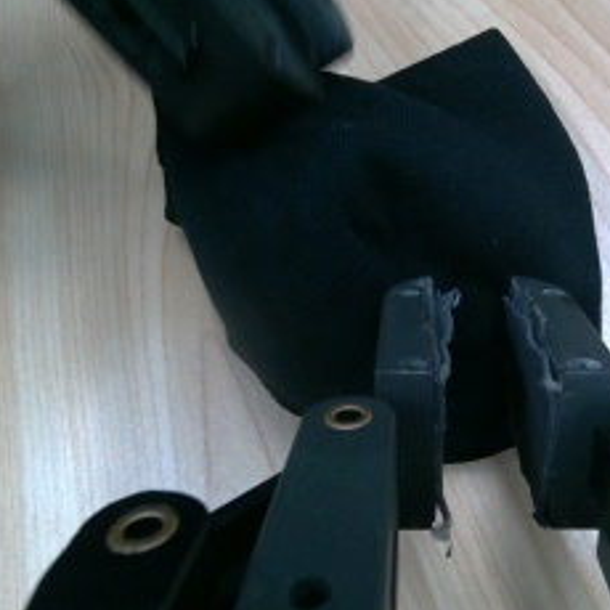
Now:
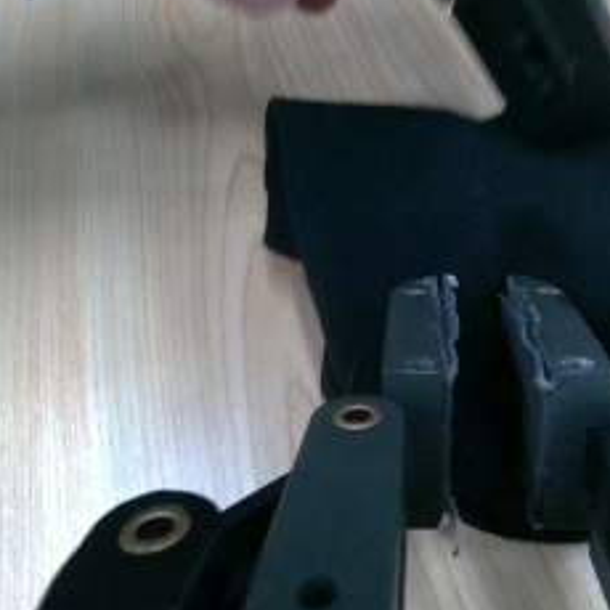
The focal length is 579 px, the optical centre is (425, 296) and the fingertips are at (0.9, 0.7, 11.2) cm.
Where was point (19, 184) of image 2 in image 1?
out of view
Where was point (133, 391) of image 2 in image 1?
[59, 351]
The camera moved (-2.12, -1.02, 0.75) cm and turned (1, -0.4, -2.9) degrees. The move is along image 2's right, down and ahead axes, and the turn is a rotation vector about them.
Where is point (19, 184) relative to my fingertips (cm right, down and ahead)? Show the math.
In image 1: out of view, so can't triangulate
Depth by eye: about 16.1 cm
Right of the camera = (x - centre x) * depth / focal length = (19 - 425) * 16.1 / 579 = -11.3 cm
Down from the camera = (y - centre y) * depth / focal length = (184 - 296) * 16.1 / 579 = -3.1 cm
Offset = (right, down, depth) - fingertips = (-11.3, -3.1, 16.1) - (0.9, 0.7, 11.2) = (-12.2, -3.8, 4.9) cm
Between the fingers? no
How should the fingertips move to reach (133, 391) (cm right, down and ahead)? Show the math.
In image 1: (59, 351)
Lens distortion: small
Without the rotation = (59, 351) rotated by (-1, 0.4, 2.9) degrees = (62, 342)
Disparity in x = 62 - 133 = -71 px
Pixels from centre = 62 - 425 = -363 px
Depth = (focal length * move right - pixels from centre * move ahead) / disparity = (579 * (-2.12) - (-363) * 0.75) / (-71) = (-1227.48 - (-272.25)) / (-71) = -955.23 / (-71) = 13.5 cm
Right of the camera = (x - centre x) * depth / focal length = (133 - 425) * 13.5 / 579 = -6.8 cm
Down from the camera = (y - centre y) * depth / focal length = (391 - 296) * 13.5 / 579 = 2.2 cm
Offset = (right, down, depth) - fingertips = (-6.8, 2.2, 13.5) - (0.9, 0.7, 11.2) = (-7.7, 1.5, 2.3) cm
Between the fingers? no
